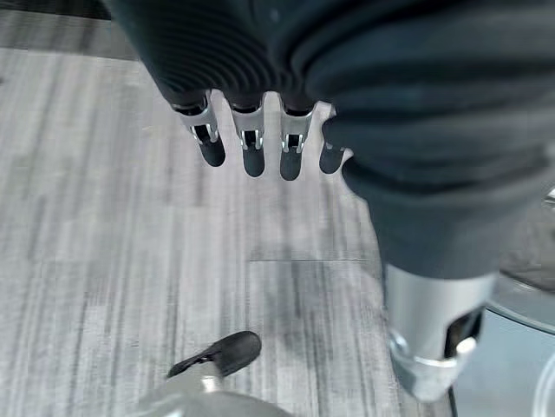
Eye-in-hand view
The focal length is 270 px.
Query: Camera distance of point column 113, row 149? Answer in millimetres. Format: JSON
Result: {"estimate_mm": 650}
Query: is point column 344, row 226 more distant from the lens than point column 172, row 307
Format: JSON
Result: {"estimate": true}
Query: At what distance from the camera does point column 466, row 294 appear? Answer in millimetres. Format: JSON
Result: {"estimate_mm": 68}
